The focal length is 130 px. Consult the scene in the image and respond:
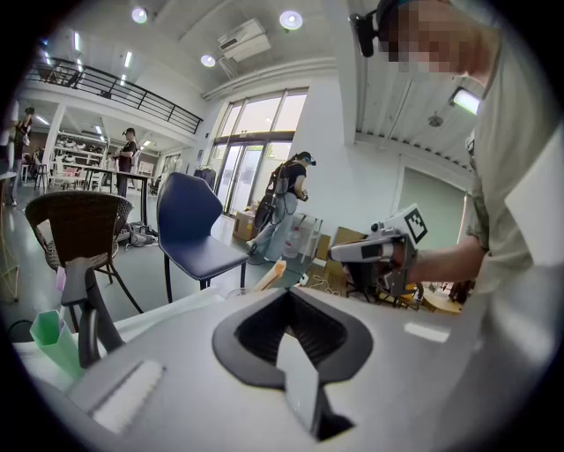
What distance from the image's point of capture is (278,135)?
3.099 m

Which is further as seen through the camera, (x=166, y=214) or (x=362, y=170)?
(x=362, y=170)

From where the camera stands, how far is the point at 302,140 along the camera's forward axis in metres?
2.664

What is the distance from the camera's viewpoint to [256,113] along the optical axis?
3.535m

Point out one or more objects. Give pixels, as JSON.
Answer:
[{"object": "toothbrush", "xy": [268, 275]}]

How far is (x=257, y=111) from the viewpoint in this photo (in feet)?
11.498

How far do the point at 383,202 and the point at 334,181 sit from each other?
3.315ft

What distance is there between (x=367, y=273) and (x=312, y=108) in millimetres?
3739

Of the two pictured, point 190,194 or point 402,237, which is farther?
point 190,194

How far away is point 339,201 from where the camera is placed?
2.404 metres

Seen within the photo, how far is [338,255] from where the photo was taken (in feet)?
0.656

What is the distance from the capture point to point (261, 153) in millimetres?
3351

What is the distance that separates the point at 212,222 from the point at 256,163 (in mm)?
3093

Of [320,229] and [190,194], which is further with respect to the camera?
[320,229]

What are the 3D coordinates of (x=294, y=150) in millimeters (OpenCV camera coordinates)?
(225, -1652, 2738)

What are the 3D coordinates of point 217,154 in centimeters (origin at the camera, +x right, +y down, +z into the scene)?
(-243.0, -250.9, 417.2)

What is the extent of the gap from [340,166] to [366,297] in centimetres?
237.1

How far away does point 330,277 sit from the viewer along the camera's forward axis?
206.9cm
